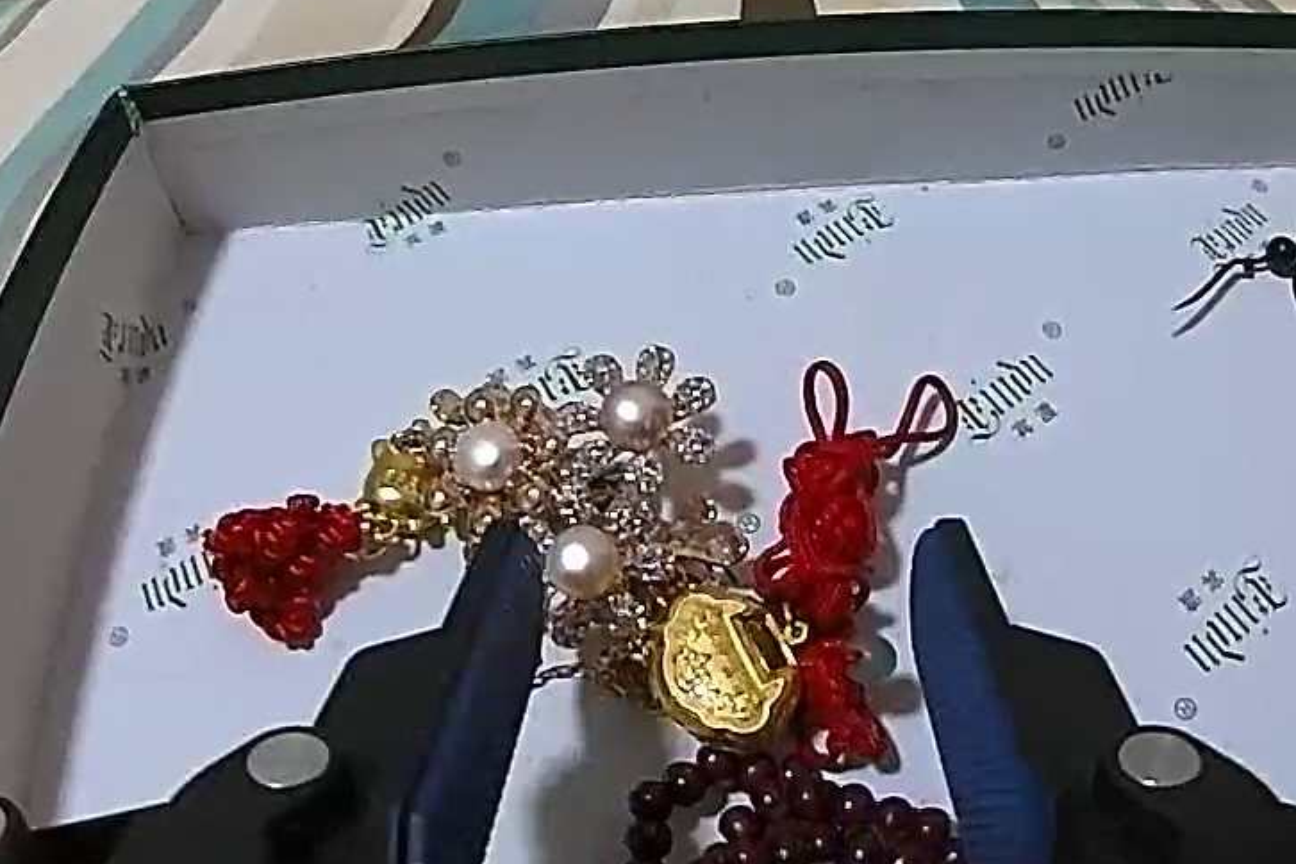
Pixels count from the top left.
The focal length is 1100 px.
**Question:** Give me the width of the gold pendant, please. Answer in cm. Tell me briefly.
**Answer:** The gold pendant measures 1.7 cm across.

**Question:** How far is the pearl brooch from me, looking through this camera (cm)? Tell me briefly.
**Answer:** The depth of the pearl brooch is 14.3 cm.

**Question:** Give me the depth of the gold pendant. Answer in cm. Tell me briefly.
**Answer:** The camera sees the gold pendant at a depth of 12.9 cm.

